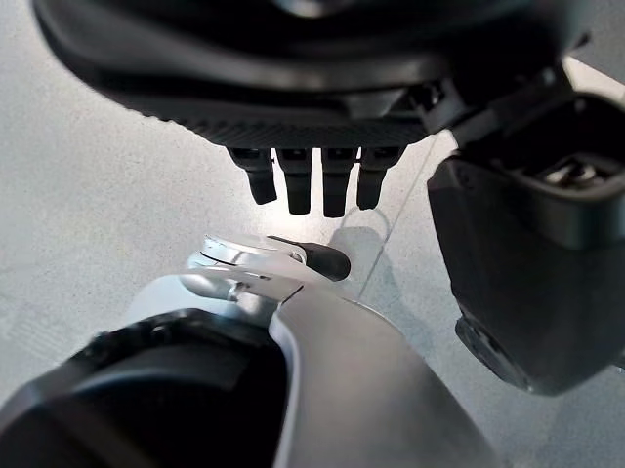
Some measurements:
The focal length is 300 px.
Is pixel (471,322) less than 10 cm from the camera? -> yes
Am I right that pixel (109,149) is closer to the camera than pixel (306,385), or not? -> no
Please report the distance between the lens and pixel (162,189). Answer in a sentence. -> The distance between the lens and pixel (162,189) is 55 cm.
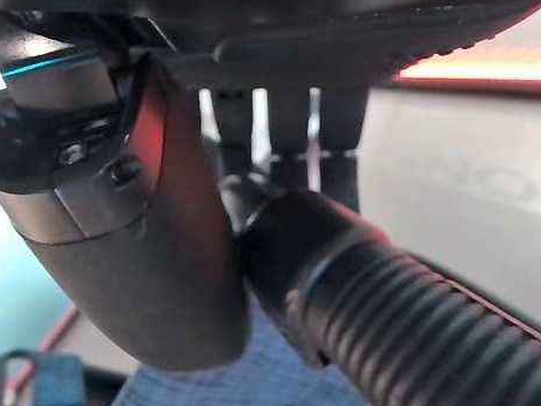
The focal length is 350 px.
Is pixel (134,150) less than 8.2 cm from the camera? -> yes
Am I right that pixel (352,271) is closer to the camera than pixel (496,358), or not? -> no
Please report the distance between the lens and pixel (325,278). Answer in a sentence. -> The distance between the lens and pixel (325,278) is 7 cm.
